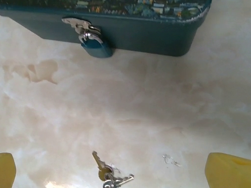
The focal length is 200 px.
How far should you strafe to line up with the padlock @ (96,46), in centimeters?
Estimate: 1.2 centimeters left.
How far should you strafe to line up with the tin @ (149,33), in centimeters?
Estimate: 2.9 centimeters right.
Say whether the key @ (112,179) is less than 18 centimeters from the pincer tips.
yes
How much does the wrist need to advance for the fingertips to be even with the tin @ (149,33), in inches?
Looks like 3.0 inches.
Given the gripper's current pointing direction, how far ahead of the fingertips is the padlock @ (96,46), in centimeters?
Approx. 10.8 centimeters.
